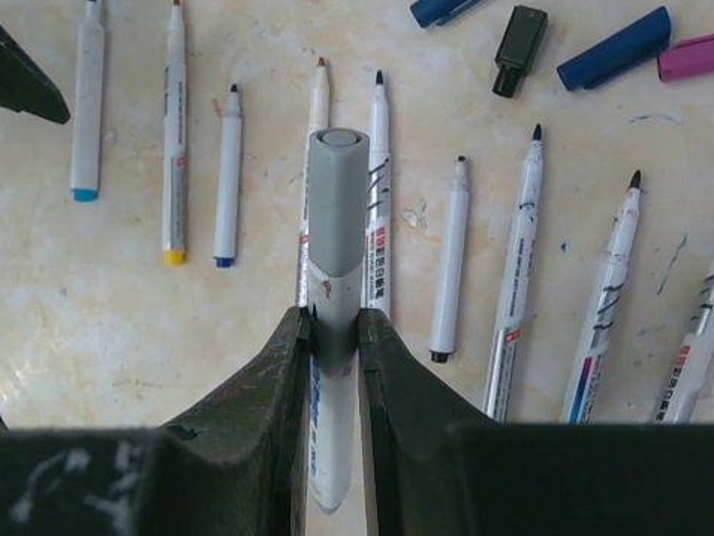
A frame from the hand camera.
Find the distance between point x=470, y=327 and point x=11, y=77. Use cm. 19.6 cm
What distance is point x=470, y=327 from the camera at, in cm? 24.6 cm
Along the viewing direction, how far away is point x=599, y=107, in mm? 225 mm
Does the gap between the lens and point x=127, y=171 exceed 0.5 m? Nope
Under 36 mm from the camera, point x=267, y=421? Nope
